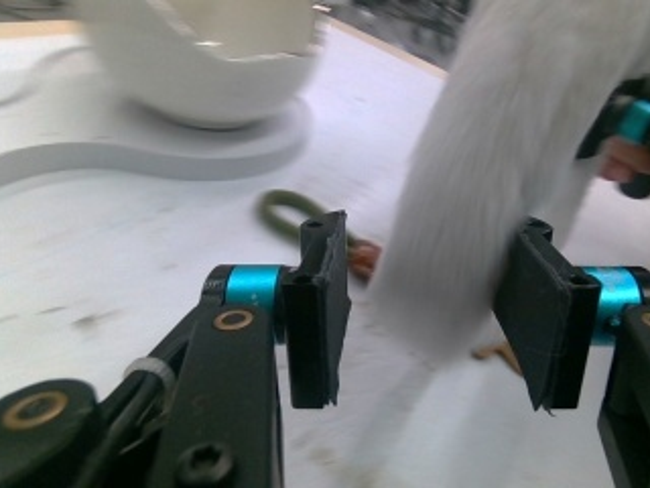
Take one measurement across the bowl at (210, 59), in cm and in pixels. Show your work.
Actual size ≈ 11.2 cm
Edges: (104, 65), (313, 65)
Apparent size = 313 − 104 = 209 px
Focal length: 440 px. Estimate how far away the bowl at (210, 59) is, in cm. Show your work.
Distance = focal length × actual size / apparent size = 440 × 11.2 / 209 = 23.6 cm
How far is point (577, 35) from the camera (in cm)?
11.3
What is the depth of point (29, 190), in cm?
21.1
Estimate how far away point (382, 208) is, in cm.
29.2
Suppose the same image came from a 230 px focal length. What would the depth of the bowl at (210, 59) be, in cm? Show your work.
Distance = focal length × actual size / apparent size = 230 × 11.2 / 209 = 12.3 cm
